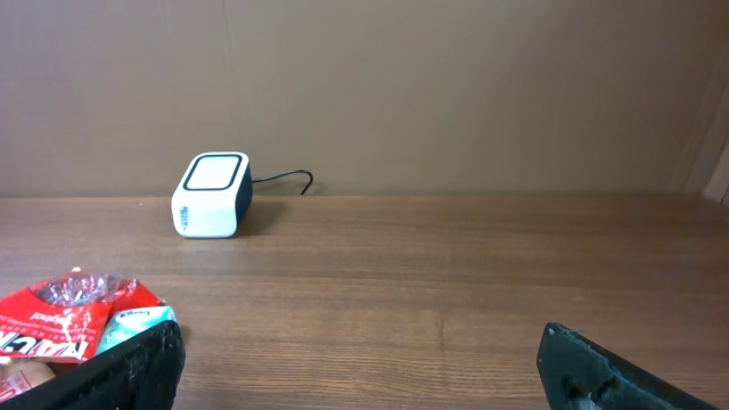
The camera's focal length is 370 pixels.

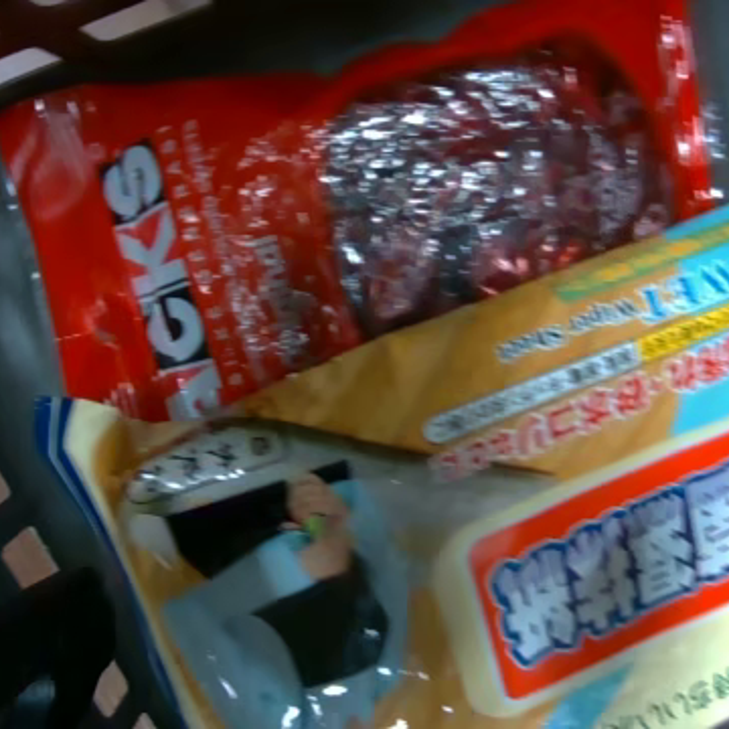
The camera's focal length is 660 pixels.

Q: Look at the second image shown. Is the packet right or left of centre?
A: right
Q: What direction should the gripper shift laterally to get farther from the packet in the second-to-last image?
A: right
